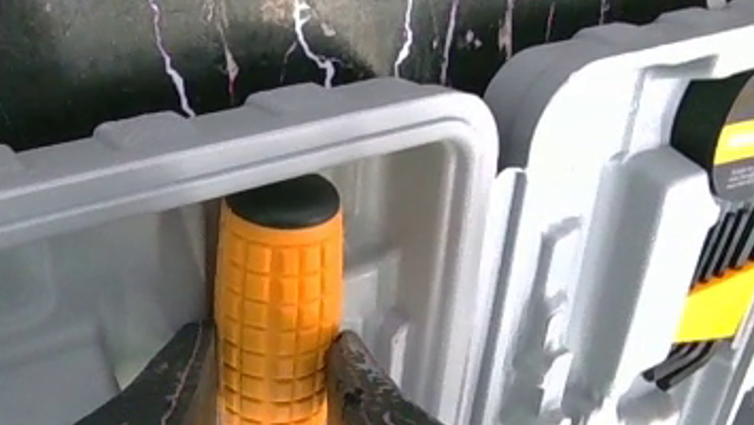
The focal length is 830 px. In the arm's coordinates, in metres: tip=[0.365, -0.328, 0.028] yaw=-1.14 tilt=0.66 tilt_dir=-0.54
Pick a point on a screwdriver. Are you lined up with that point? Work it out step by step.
Screwdriver: pixel (279, 273)
Where the gripper would land, going straight down: (268, 346)
Error right in the picture ≈ -0.004 m
Error up in the picture ≈ 0.020 m
Picture right, in the arm's axes = (cos(yaw), sin(yaw)) = (cos(-1.14), sin(-1.14)) = (0.418, -0.909)
Picture up, in the arm's axes = (-sin(yaw), cos(yaw)) = (0.909, 0.418)
Move = error right × picture right + error up × picture up = -0.004 × (0.418, -0.909) + 0.020 × (0.909, 0.418) = (0.017, 0.012) m
New position = tip + move = (0.365, -0.328) + (0.017, 0.012) = (0.382, -0.316) m
Distance to move = √(0.017² + 0.012²) = 0.021 m
Lined up (within 0.02 m)? 0.021 ≥ 0.02, so no
